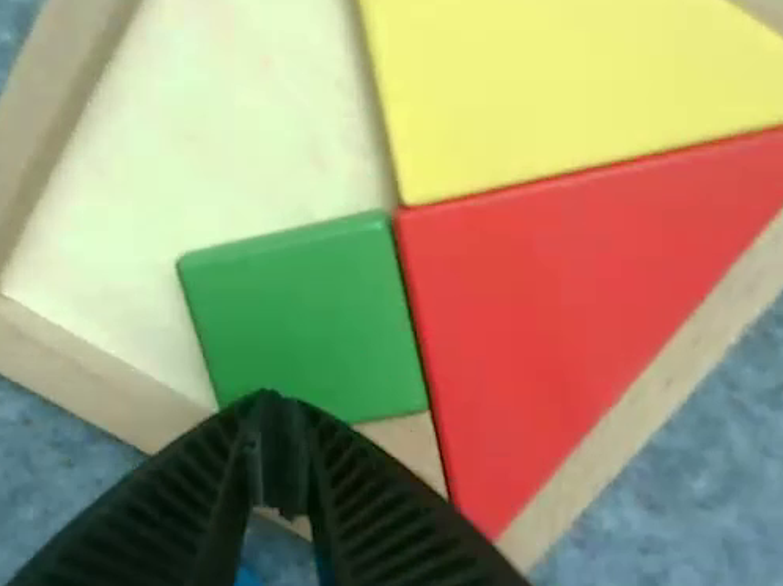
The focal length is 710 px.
I'd like to know the width of the green square located at (305, 316). I need it in metres. -> 0.035 m.
How far is it from the red triangle located at (577, 297) over to the square wooden tray located at (19, 164) (metres)? -> 0.092 m.
In this picture, how far from the camera is the green square located at (305, 316) (metres)? -> 0.116 m.
